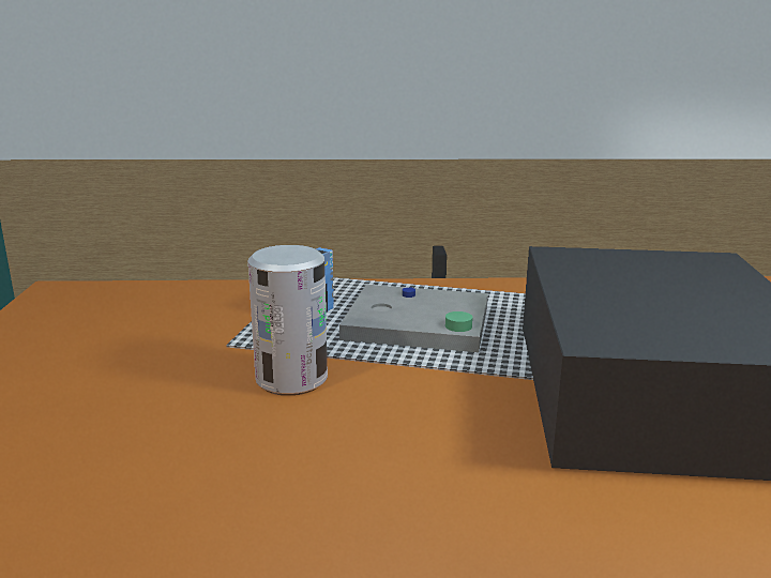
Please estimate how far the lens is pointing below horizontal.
20 deg

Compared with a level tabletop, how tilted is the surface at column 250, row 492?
0 deg

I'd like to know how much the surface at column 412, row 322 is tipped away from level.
0 deg

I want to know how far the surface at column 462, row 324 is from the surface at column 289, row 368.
18.9 centimeters

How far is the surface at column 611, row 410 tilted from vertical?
0 deg

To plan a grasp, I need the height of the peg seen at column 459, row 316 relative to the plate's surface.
1.1 centimeters

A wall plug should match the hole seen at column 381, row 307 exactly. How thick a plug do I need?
2.3 centimeters

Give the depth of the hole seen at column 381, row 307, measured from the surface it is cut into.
0.3 centimeters

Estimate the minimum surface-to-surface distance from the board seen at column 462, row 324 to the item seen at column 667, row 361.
4.1 centimeters

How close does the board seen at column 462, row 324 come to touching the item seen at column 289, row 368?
6.0 centimeters

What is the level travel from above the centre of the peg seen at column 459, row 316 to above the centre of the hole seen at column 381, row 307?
9.4 centimeters

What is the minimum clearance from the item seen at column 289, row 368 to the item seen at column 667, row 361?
18.9 centimeters

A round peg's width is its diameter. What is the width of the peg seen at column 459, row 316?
2.8 centimeters

